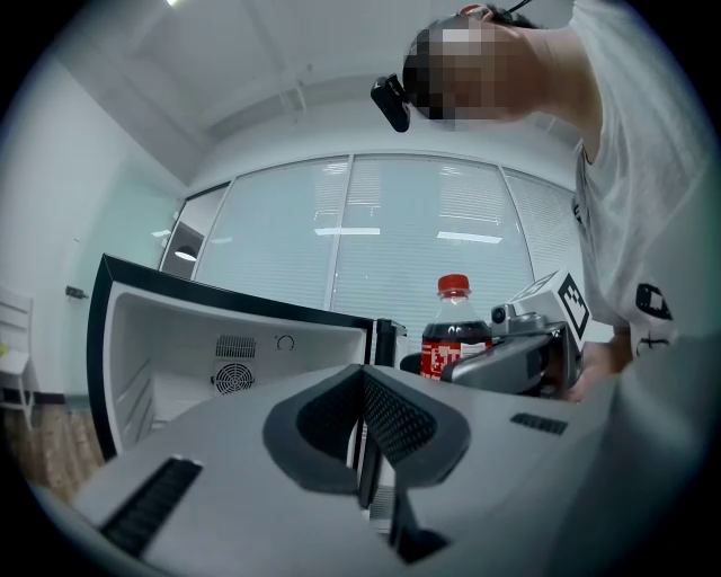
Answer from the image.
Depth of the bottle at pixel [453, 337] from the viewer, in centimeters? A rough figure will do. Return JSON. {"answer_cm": 11}
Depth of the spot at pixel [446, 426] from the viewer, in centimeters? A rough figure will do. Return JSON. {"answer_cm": 4}
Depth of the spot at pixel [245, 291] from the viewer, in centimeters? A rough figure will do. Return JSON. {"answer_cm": 88}
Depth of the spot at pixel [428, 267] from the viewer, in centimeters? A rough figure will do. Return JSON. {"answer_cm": 77}
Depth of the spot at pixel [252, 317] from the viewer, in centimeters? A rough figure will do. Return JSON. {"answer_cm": 18}
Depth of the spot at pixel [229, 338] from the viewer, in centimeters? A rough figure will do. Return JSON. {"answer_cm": 30}
